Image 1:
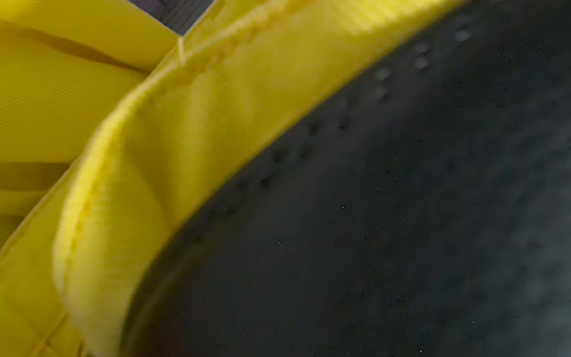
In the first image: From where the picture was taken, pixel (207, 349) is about 63 millimeters away.
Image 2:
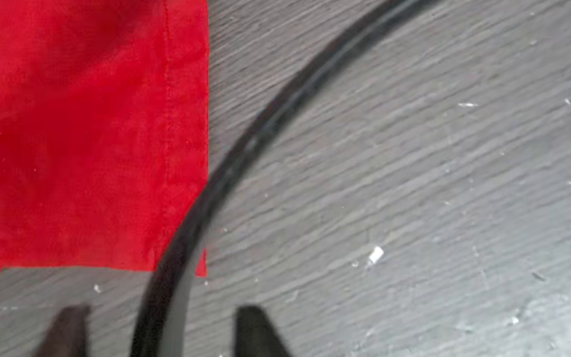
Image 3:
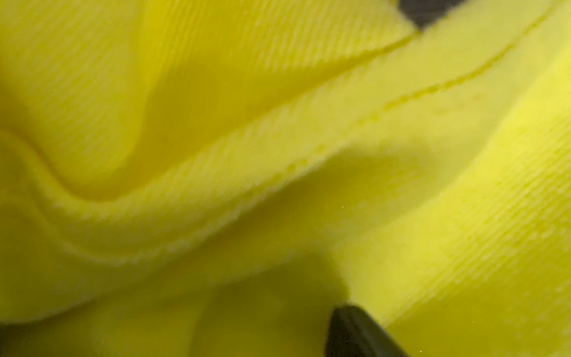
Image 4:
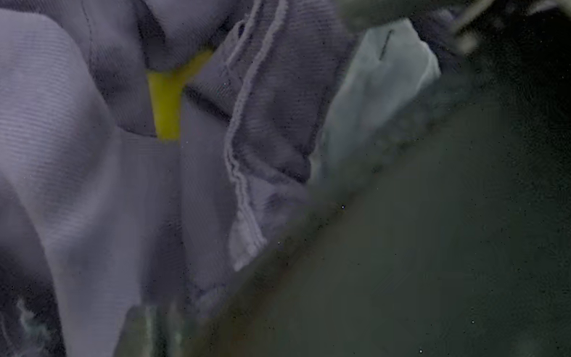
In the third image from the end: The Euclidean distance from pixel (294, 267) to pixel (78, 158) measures 95 millimeters.
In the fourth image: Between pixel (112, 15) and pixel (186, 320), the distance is 144 millimeters.
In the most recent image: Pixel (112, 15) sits 195 millimeters from the camera.
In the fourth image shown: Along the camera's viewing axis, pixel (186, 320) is 95 millimeters out.
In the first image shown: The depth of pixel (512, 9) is 60 millimeters.
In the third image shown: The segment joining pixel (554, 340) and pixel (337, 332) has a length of 38 millimeters.
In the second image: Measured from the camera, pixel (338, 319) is 211 millimeters away.
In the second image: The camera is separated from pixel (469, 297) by 209 millimeters.
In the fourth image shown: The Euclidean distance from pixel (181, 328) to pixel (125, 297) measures 68 millimeters.
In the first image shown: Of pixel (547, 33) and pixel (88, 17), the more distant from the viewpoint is pixel (88, 17).
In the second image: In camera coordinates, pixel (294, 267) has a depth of 209 millimeters.
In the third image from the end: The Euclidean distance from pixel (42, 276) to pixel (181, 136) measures 89 millimeters.
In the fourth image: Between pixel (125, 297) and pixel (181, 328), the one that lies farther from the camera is pixel (125, 297).
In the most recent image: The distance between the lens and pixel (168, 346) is 87 millimeters.
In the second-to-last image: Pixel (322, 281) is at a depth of 97 millimeters.
